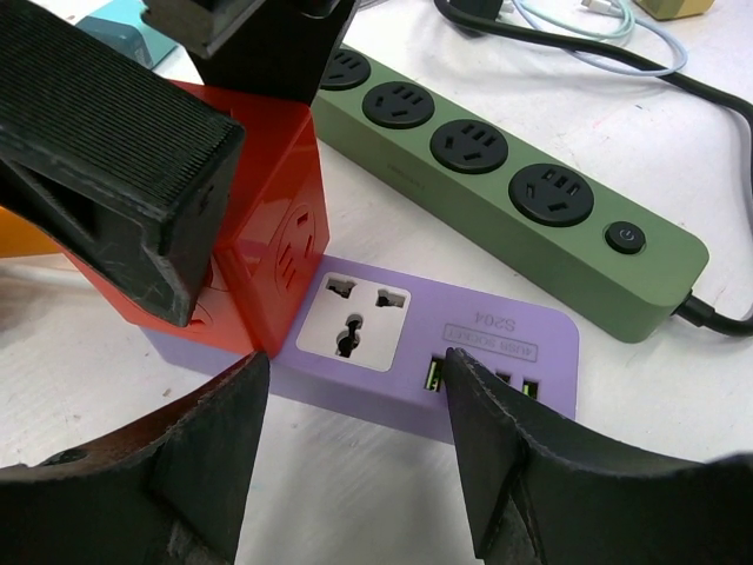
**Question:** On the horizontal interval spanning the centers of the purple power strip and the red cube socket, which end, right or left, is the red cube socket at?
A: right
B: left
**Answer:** B

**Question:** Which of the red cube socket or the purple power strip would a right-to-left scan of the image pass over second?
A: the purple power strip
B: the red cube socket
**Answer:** B

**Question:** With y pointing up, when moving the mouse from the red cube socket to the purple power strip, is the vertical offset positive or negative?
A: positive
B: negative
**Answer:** B

